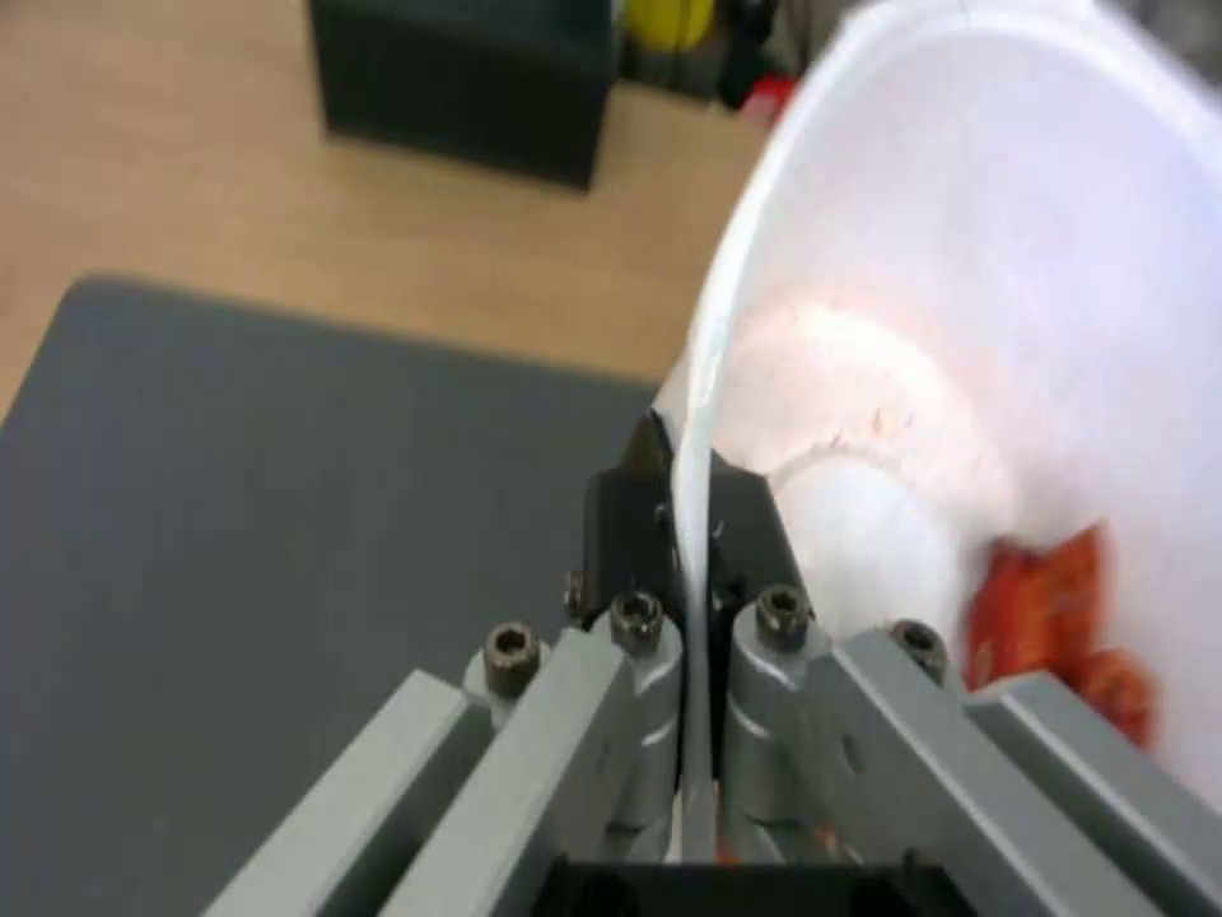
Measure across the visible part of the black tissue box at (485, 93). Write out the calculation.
True span ≈ 20.1 cm
Edge pixels: (322, 93), (606, 93)
Apparent span = 606 − 322 = 284 px
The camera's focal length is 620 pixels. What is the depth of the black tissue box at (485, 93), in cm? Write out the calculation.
Distance = focal length × true span / apparent span = 620 × 20.1 / 284 = 43.9 cm
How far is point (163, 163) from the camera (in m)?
0.421
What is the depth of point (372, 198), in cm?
45.0
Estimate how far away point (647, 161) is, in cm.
53.0
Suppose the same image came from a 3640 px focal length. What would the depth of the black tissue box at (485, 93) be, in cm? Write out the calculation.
Distance = focal length × true span / apparent span = 3640 × 20.1 / 284 = 257.6 cm
